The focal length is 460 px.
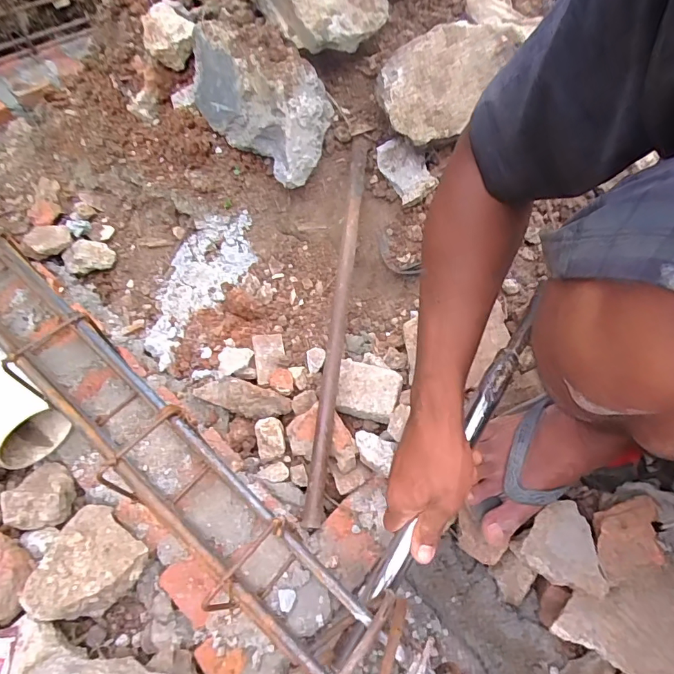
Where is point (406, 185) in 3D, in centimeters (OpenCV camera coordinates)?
(10.0, -21.7, 66.3)

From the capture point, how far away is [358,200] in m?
0.670

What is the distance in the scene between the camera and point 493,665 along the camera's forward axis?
0.496 metres

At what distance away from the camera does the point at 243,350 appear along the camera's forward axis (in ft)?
2.196

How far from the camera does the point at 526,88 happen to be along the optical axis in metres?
0.300

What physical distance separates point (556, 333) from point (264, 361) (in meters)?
0.493

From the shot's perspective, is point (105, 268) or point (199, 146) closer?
point (199, 146)

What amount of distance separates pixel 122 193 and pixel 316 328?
414mm

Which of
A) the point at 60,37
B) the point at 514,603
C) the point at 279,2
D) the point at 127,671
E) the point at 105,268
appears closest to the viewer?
the point at 127,671

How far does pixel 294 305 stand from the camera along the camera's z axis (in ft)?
2.376

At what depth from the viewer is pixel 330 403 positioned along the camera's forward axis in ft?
1.958

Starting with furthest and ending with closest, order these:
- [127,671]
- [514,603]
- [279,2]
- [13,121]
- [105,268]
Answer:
[13,121]
[105,268]
[279,2]
[514,603]
[127,671]

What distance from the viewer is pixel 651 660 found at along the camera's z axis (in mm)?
453

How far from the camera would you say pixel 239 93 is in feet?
2.138

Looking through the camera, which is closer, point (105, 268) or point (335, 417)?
point (335, 417)

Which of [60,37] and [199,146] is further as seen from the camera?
[60,37]

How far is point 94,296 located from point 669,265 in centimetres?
78.9

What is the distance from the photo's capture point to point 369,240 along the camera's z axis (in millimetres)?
712

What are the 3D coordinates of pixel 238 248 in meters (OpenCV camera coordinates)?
(-0.161, -0.144, 0.750)

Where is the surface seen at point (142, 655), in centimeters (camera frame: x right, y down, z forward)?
(-21.1, 34.7, 50.2)

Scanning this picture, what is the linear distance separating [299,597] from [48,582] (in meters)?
0.263

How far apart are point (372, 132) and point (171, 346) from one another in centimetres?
44.4

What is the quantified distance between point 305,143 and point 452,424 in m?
0.470
